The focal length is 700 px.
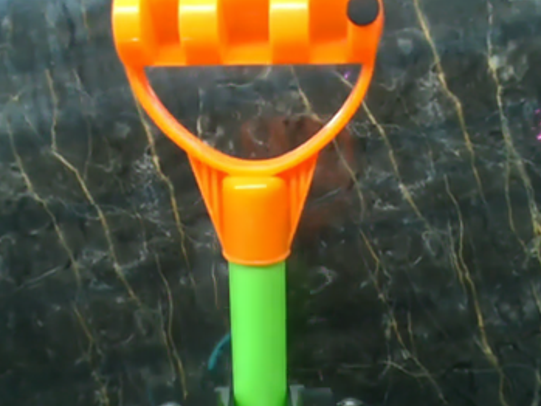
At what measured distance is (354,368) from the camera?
33.6 cm

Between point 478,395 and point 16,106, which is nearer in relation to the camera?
point 478,395

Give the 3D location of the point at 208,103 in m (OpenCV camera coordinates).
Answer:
(-0.031, -0.050, 0.351)

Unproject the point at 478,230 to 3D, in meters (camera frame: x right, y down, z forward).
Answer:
(0.099, 0.013, 0.335)

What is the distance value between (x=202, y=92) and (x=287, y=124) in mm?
46

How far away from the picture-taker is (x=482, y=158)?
33.7 centimetres

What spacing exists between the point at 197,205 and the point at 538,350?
6.96 inches

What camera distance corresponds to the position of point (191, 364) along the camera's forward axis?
344mm

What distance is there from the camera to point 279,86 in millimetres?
349

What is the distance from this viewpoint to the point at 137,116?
13.93 inches

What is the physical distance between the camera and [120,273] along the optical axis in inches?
13.76

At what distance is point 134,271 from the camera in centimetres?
34.9

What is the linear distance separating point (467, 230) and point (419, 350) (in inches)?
2.45

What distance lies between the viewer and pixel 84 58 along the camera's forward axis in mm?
358

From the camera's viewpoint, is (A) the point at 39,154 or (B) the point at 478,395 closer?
(B) the point at 478,395

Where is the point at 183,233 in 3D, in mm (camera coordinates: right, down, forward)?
(-43, 15, 348)

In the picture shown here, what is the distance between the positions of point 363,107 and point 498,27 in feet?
0.247

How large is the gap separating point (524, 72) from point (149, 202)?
194mm

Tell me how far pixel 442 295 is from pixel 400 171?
63 mm

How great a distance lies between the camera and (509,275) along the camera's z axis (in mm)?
333
